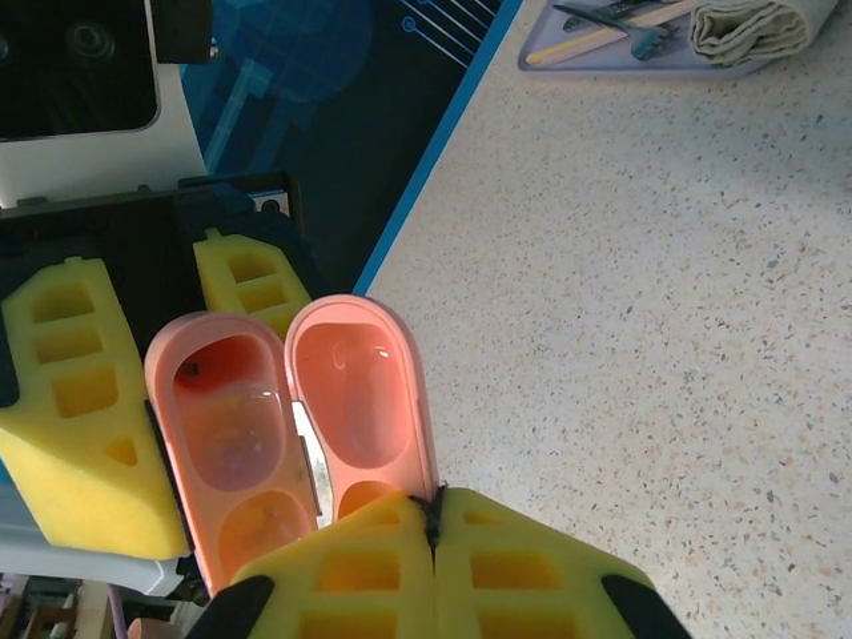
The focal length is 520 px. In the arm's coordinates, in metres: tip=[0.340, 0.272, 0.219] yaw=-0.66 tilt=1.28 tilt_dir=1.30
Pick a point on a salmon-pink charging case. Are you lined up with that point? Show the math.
Salmon-pink charging case: at (222, 386)
Spot straight below the gripper: (435, 518)
Error right in the picture ≈ -0.010 m
Error up in the picture ≈ 0.018 m
Picture right, in the arm's axes = (cos(yaw), sin(yaw)) = (cos(-0.66), sin(-0.66)) = (0.790, -0.613)
Picture up, in the arm's axes = (-sin(yaw), cos(yaw)) = (0.613, 0.790)
Move = error right × picture right + error up × picture up = -0.010 × (0.790, -0.613) + 0.018 × (0.613, 0.790) = (0.003, 0.020) m
Target = tip + move = (0.340, 0.272) + (0.003, 0.020) = (0.343, 0.292) m
Distance to move = √(0.003² + 0.020²) = 0.02022 m
Lined up (within 0.02 m)? 0.02022 ≥ 0.02, so no
